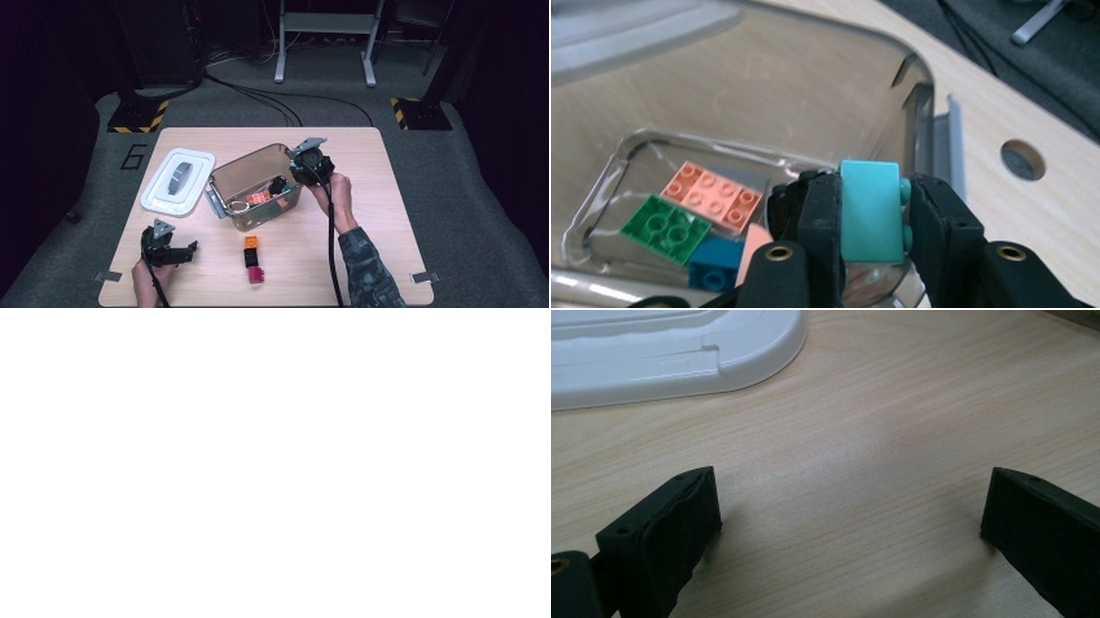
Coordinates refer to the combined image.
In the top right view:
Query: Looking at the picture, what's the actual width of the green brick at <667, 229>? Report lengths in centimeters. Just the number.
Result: 3.1
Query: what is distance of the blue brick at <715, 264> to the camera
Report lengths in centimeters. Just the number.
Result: 20.7
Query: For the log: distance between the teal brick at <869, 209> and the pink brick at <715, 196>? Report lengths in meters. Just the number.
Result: 0.171
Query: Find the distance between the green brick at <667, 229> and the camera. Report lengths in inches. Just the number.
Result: 8.7
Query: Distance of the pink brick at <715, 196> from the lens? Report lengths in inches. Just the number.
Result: 9.4
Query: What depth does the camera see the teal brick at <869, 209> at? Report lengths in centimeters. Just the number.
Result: 10.1
